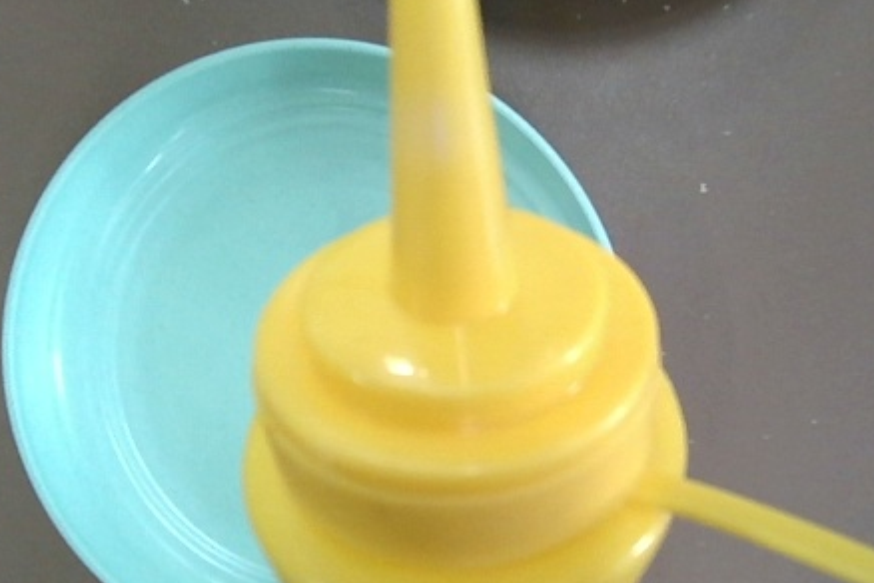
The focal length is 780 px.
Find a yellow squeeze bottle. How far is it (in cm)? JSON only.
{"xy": [467, 406], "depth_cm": 7.7}
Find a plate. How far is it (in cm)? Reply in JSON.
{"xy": [250, 156], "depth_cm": 25.4}
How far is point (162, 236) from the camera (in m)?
0.258
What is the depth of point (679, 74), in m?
0.261
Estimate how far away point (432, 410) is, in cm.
7.6
